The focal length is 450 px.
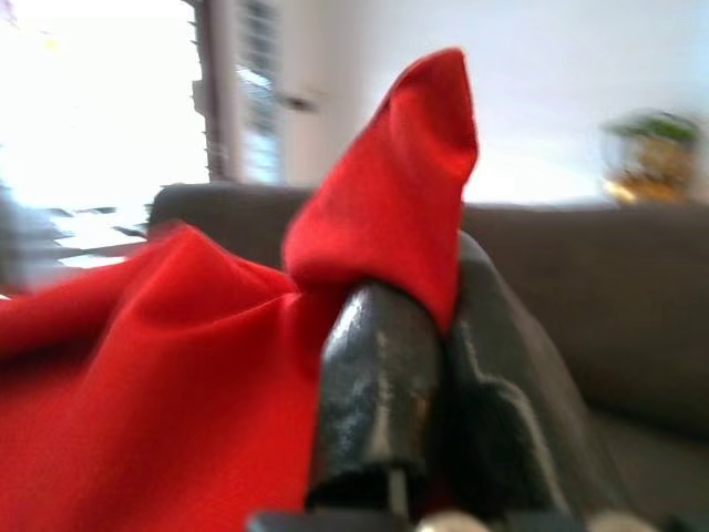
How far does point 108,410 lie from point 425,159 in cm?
6.8

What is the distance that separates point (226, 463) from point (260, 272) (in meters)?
0.046

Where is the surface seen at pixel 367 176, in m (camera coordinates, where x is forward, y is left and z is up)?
(0.075, -0.002, 0.013)

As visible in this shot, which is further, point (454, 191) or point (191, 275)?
point (191, 275)

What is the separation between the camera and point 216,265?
10.3cm

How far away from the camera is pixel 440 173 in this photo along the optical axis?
7.1 cm

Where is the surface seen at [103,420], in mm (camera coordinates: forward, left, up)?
(75, 42, -28)

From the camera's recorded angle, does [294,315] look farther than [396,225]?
Yes

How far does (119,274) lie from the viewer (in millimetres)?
101

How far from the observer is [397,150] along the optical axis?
0.241ft

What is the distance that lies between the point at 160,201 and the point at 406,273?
38.33 inches

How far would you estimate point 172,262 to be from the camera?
9.7 centimetres

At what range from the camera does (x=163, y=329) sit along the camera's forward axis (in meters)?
0.086

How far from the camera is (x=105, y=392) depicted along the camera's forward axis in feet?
0.253

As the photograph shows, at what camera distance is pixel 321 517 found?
0.051 meters

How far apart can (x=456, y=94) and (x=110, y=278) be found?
0.083 m

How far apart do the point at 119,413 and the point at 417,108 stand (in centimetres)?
7.2

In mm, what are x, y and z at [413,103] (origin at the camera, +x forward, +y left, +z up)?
(74, -10, 25)

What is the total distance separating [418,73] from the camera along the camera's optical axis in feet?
0.250

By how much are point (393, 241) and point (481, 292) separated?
0.015m
